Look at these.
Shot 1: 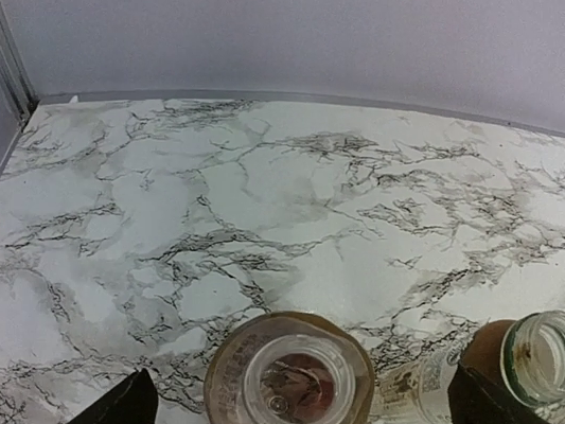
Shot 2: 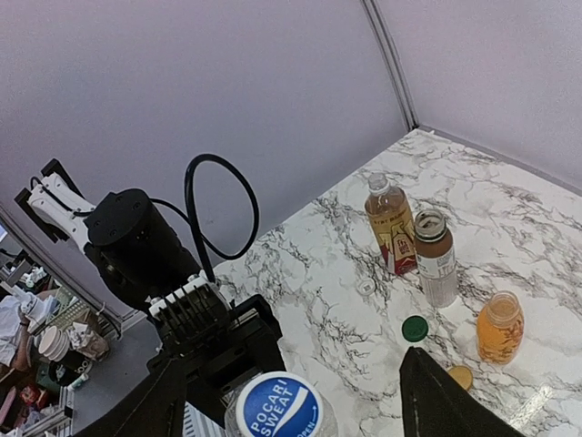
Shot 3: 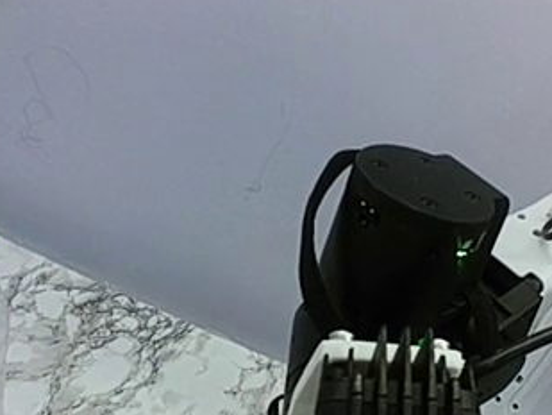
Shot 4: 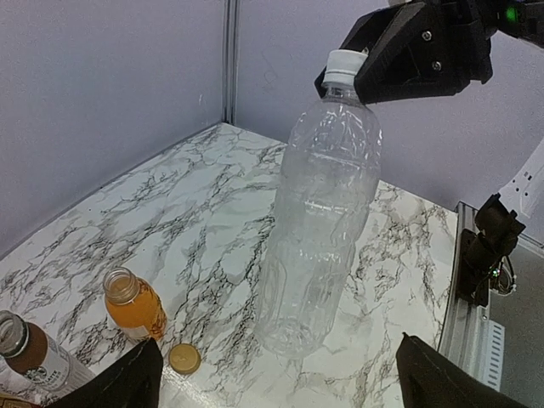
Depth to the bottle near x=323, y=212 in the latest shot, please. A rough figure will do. 6 inches.
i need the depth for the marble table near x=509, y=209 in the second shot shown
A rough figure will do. 19 inches.
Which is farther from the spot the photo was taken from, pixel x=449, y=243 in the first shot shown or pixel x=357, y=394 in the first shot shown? Pixel x=449, y=243 in the first shot shown.
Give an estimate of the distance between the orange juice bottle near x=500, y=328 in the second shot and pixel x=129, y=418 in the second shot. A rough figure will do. 14 inches.
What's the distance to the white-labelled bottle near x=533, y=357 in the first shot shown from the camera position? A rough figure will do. 4 inches.
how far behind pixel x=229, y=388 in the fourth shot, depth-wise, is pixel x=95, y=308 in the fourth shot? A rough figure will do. 2 inches.
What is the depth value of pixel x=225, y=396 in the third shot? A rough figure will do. 26 inches.
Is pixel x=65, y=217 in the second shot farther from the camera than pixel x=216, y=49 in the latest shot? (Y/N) N.
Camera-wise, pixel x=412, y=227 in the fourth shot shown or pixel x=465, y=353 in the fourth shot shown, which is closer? Pixel x=465, y=353 in the fourth shot shown.
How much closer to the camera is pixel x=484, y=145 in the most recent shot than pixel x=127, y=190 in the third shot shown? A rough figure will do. 10 inches.
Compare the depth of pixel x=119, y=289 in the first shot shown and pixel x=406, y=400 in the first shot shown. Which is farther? Pixel x=119, y=289 in the first shot shown.
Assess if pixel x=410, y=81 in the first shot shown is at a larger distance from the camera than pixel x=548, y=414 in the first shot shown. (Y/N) Y.
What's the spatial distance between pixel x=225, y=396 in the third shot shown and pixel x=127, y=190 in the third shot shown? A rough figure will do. 12 inches.
